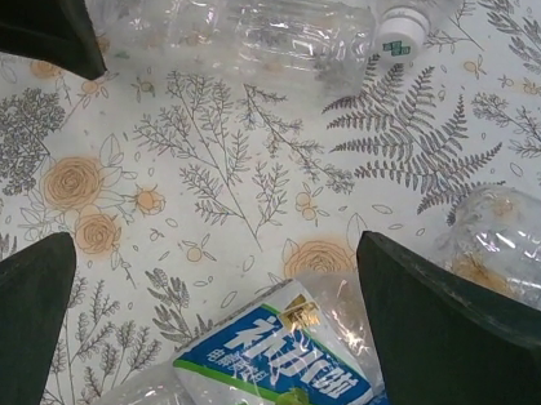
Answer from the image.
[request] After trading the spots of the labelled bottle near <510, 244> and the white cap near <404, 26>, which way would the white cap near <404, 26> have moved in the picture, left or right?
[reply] right
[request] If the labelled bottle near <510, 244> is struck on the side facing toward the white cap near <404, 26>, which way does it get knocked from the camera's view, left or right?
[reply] right
